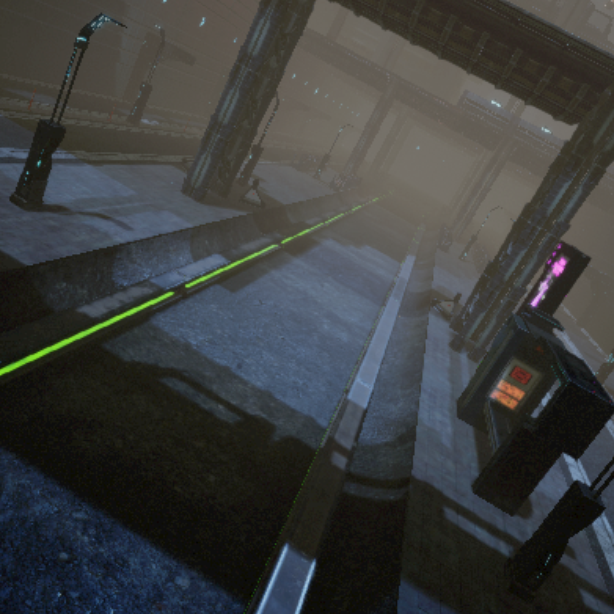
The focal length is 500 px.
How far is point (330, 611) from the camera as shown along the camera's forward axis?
29.3ft

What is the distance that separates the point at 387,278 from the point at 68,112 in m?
19.4

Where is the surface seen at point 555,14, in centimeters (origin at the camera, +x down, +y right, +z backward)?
(-3466, 2944, -5479)

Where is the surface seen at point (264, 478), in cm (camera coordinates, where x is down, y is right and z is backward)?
(361, -86, -1123)

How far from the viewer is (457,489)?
12134 millimetres

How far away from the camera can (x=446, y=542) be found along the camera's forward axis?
406 inches

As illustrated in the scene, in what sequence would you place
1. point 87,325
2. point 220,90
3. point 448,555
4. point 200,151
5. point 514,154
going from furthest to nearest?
point 514,154 > point 220,90 > point 200,151 > point 87,325 > point 448,555

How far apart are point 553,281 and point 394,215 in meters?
42.1

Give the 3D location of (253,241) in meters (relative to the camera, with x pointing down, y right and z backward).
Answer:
(-3.02, -2.30, -22.40)

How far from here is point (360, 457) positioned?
1321 centimetres

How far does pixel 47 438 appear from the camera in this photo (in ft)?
31.6

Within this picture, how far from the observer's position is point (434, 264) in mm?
35985

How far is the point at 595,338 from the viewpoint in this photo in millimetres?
39914

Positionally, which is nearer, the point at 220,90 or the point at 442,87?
the point at 220,90

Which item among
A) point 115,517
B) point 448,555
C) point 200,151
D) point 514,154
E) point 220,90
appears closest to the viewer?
point 115,517

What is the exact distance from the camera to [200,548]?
29.9 ft

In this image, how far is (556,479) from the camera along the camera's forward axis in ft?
49.0

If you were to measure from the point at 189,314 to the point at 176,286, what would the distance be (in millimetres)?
974

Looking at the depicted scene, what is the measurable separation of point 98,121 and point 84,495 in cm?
2286

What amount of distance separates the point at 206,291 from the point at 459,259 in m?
31.0

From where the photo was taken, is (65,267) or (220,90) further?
(220,90)

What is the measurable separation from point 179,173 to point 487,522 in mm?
20555
